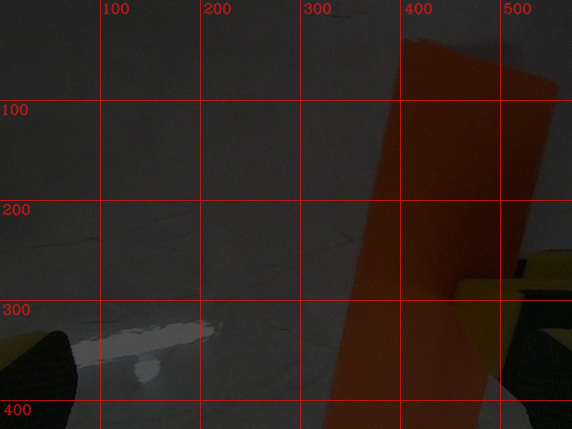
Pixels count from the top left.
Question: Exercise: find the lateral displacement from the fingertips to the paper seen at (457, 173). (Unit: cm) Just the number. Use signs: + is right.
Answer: 7.0

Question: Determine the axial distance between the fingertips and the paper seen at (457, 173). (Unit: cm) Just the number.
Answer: 12.6

